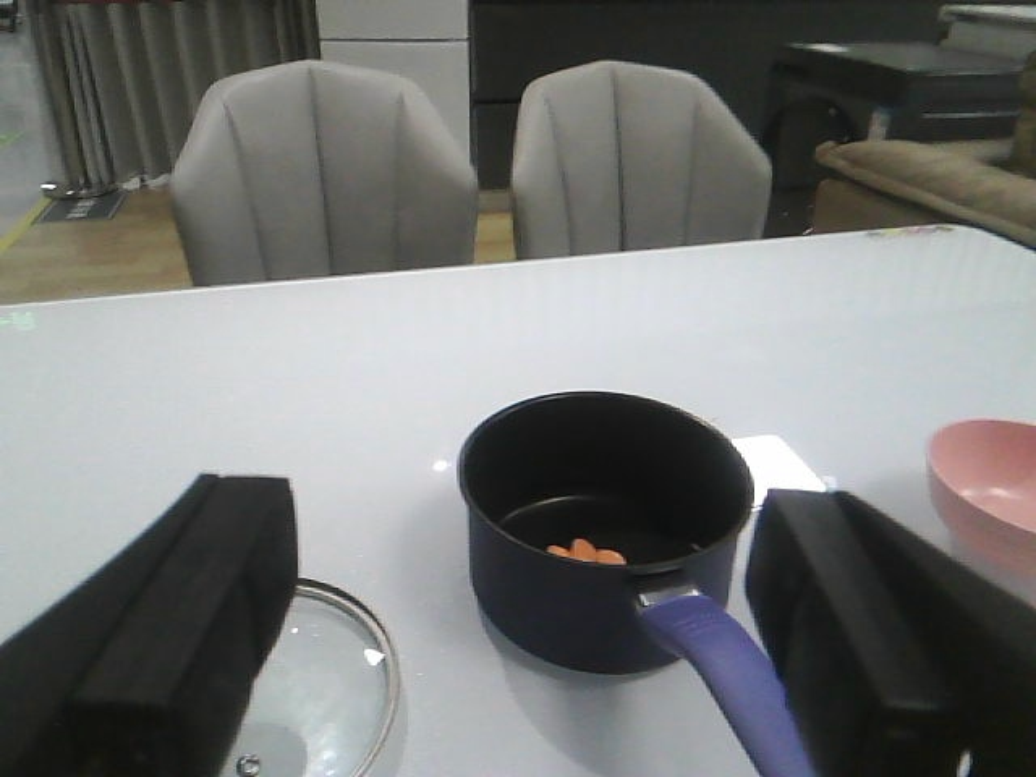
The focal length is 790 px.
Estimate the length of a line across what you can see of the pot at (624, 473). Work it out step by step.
True size ~ 13.6 cm
Edges: (493, 622), (731, 573)
Apparent size = sqrt((731 - 493)**2 + (622 - 573)**2) = 243 px
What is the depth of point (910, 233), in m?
1.101
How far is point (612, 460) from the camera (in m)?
0.543
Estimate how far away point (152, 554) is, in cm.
8.4
